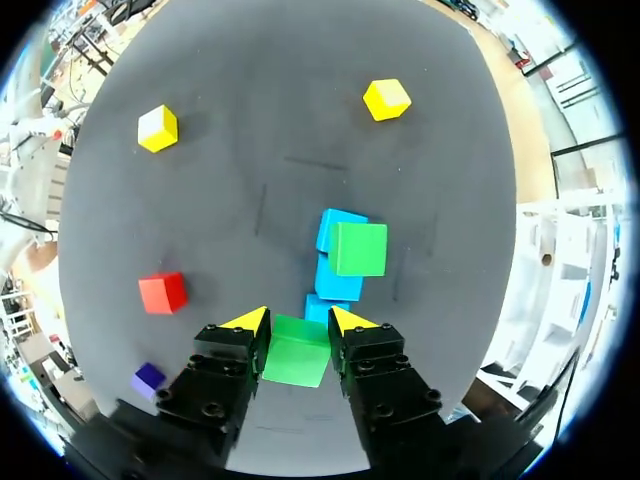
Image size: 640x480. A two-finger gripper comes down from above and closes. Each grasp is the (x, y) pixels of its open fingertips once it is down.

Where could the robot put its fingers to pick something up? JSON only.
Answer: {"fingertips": [[162, 254], [176, 323]]}

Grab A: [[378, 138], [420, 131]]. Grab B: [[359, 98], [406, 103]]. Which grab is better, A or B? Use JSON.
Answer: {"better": "B", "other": "misses"}

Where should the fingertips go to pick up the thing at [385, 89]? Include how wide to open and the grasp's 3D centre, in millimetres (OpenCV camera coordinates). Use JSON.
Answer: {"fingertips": [[351, 79], [416, 129]], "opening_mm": 80, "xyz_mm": [75, -125, 165]}

